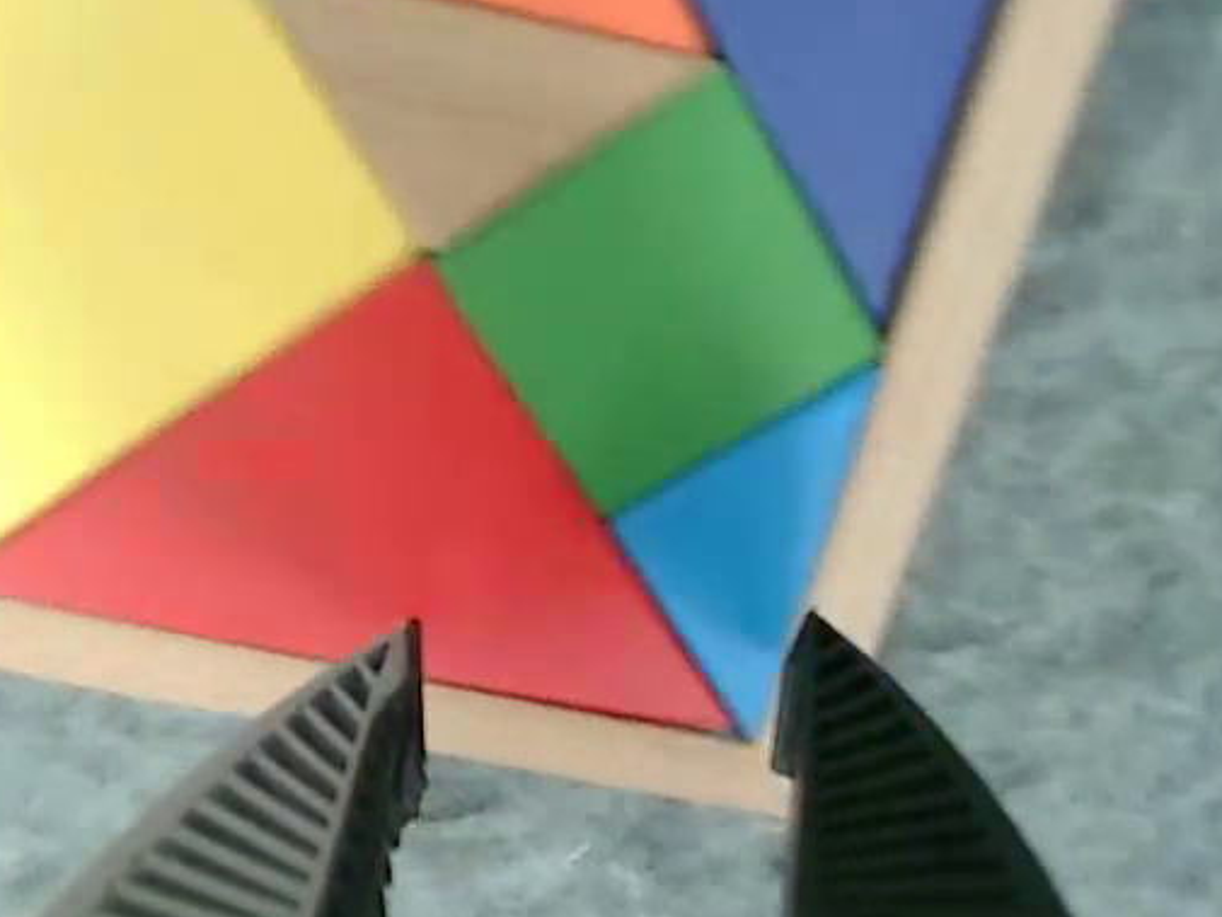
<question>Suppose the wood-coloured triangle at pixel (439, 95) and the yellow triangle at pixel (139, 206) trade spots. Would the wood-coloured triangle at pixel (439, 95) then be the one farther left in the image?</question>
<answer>Yes.</answer>
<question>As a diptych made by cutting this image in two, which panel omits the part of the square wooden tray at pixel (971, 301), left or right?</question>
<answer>Left.</answer>
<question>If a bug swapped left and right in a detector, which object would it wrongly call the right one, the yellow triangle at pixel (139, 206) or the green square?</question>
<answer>The yellow triangle.</answer>
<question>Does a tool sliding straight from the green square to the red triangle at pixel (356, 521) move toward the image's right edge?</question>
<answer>No.</answer>
